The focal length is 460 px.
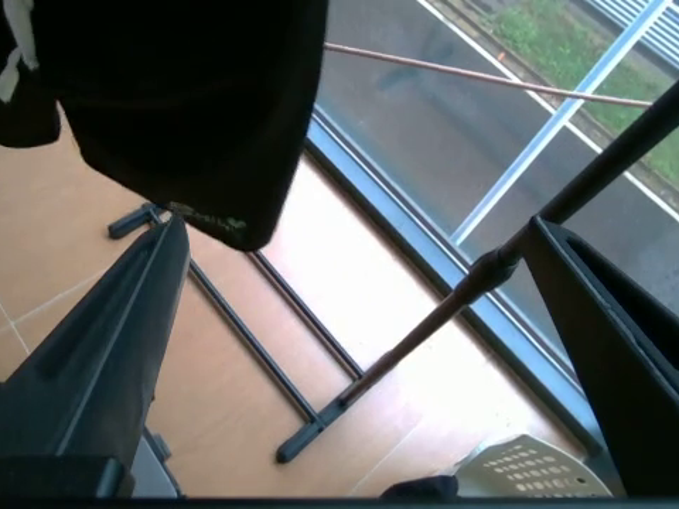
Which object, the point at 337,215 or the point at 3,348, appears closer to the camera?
the point at 3,348

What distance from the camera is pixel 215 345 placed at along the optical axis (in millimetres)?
1101

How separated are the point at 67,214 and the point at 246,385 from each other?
634 mm

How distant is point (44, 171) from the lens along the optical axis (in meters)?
1.177

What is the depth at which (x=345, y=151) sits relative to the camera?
4.621 feet

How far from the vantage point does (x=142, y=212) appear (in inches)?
46.09

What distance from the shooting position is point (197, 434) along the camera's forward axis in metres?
0.997

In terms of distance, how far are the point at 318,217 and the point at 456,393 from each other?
0.599 metres

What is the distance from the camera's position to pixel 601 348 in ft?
0.407

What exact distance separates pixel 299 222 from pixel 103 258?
51.6 cm

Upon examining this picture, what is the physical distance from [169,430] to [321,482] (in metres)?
0.357

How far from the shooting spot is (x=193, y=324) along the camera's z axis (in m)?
1.114

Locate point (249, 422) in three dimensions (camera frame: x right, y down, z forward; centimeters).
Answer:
(-20.8, 38.4, 103.7)

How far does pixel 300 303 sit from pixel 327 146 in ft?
1.683

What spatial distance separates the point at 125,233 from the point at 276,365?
513 mm

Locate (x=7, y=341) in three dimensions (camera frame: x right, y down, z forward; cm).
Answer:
(-73.9, 19.4, 97.8)

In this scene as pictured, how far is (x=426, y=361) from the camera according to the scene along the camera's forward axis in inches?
46.28

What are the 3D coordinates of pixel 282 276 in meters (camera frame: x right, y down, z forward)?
(-0.157, 0.058, 1.214)

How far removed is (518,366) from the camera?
1.199 metres
